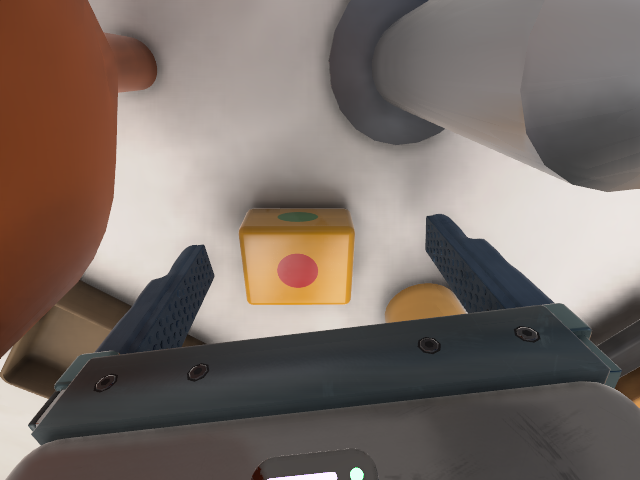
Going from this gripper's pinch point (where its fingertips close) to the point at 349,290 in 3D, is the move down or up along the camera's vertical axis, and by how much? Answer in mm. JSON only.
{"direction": "down", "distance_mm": 25}

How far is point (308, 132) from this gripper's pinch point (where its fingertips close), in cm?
6.0

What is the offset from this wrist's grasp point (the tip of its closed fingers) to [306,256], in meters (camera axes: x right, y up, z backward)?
(-0.005, -0.005, -0.002)

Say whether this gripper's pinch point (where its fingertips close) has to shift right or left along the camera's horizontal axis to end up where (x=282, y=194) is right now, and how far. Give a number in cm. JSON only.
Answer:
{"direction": "left", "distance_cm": 2.0}

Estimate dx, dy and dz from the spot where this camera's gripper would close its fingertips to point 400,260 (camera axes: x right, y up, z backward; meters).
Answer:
(0.053, -0.009, -0.040)

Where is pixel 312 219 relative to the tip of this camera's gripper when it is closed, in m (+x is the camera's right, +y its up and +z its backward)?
(-0.002, 0.014, -0.005)

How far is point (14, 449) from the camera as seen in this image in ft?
5.291

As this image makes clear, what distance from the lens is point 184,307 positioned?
13.1cm

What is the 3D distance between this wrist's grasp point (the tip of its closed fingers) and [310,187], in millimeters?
37

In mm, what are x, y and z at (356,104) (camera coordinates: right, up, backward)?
(17, 63, -149)

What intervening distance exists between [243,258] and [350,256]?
5.6cm

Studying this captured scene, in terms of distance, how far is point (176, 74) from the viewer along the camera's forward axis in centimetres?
15.3

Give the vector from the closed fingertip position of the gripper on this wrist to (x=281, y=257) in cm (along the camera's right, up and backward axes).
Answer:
(-1.8, -0.6, -0.2)

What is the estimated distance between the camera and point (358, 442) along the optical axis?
2.03 inches

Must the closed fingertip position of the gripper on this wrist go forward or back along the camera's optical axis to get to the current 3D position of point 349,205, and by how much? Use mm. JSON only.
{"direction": "forward", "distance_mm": 22}

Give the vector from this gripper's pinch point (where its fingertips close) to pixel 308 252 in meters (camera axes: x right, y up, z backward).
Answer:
(-0.004, -0.003, -0.001)

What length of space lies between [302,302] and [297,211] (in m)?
0.051

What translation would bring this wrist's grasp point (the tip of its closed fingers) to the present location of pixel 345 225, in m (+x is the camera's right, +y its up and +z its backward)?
(0.015, 0.011, 0.001)

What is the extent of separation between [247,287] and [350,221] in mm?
67

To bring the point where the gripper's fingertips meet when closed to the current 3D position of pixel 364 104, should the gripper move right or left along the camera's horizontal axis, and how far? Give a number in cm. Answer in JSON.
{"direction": "right", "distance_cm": 2.2}
